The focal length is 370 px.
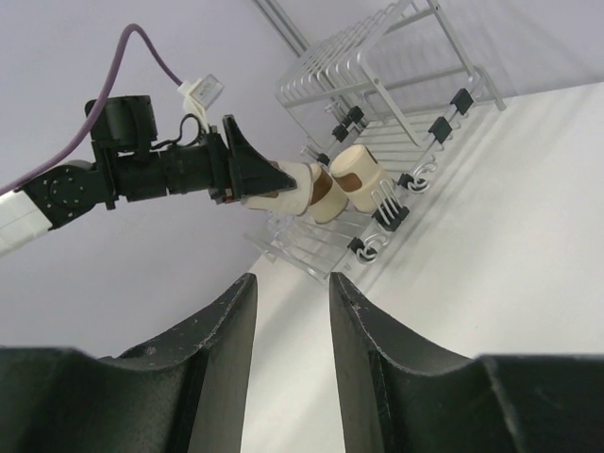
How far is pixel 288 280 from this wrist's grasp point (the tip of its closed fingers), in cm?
55.9

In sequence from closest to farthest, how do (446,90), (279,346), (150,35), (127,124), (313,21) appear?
1. (127,124)
2. (279,346)
3. (446,90)
4. (150,35)
5. (313,21)

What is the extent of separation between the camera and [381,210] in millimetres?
499

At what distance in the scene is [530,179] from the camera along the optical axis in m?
0.469

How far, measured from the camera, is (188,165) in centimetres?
43.8

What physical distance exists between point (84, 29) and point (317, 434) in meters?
0.786

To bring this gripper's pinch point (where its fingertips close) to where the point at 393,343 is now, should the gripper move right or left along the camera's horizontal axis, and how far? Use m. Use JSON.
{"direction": "right", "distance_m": 0.024}

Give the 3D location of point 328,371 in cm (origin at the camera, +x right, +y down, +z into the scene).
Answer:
(3.5, 18.7, 48.6)

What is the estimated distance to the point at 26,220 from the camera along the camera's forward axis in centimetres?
37.8

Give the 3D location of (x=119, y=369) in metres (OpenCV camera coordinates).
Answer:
(-0.020, 0.016, 0.041)

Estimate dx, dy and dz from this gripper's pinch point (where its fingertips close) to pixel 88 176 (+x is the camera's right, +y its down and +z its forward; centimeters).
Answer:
(-22.6, -7.7, 24.6)

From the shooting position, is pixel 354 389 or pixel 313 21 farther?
pixel 313 21

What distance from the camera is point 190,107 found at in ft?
1.469

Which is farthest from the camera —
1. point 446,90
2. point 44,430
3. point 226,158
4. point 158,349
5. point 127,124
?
point 446,90

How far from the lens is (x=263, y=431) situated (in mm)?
492

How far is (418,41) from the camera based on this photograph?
25.13 inches

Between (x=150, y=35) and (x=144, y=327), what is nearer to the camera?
(x=150, y=35)

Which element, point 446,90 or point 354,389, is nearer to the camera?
point 354,389

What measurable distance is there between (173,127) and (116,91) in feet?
0.404

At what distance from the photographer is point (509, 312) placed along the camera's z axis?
374 mm

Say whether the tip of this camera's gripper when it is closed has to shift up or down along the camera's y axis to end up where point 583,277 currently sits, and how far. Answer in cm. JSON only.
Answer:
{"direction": "down", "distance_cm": 2.6}

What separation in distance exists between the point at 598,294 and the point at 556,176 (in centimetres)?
17.5

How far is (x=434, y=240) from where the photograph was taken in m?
0.515

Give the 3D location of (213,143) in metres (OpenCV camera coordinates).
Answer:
(-0.105, -0.102, 0.441)

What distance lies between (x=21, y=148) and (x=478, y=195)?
0.778m

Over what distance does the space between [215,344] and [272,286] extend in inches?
25.81

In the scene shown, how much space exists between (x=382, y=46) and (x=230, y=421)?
753 millimetres
